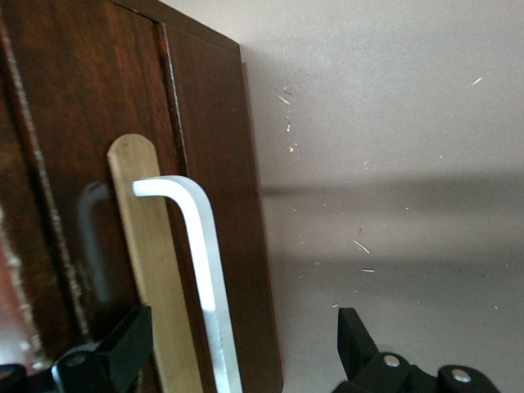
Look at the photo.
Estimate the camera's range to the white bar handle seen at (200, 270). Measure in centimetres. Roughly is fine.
14 cm
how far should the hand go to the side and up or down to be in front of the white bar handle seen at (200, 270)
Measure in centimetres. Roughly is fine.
2 cm left and 3 cm up
